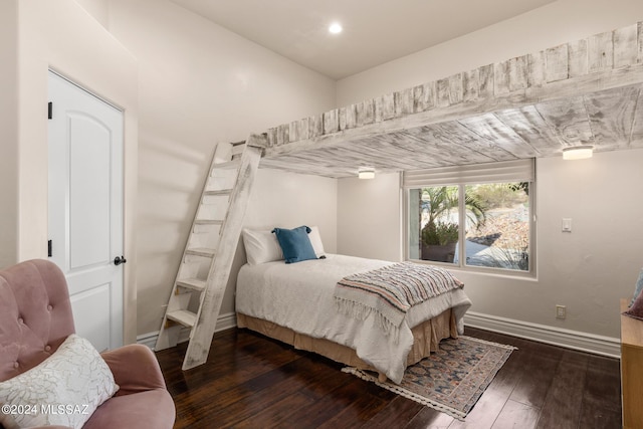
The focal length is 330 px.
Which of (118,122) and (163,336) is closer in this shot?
(118,122)

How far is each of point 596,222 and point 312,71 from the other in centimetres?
366

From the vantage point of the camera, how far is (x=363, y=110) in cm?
230

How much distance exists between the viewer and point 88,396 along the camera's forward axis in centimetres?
124

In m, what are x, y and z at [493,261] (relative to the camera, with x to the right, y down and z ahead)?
(1.91, 0.52, 3.65)

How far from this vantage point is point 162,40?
2.98 meters

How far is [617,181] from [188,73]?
3990mm

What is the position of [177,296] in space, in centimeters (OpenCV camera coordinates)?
(-130, 74, 296)

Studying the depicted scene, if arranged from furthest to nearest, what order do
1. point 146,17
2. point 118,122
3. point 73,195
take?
point 146,17
point 118,122
point 73,195

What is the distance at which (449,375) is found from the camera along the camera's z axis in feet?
8.08

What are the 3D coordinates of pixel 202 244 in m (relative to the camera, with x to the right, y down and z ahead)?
(-1.16, 0.29, 3.21)

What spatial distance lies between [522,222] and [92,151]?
3864 millimetres

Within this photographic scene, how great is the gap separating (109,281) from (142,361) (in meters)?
1.11

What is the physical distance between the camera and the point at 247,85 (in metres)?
3.73

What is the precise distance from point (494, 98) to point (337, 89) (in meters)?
3.50

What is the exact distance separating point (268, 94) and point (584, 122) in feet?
10.2

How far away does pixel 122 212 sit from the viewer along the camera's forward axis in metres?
2.46

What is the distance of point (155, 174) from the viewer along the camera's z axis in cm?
294

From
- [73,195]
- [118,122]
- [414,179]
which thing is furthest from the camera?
[414,179]

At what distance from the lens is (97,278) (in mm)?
2211

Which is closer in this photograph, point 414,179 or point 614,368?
point 614,368

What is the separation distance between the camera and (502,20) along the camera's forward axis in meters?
3.33

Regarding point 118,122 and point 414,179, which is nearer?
point 118,122
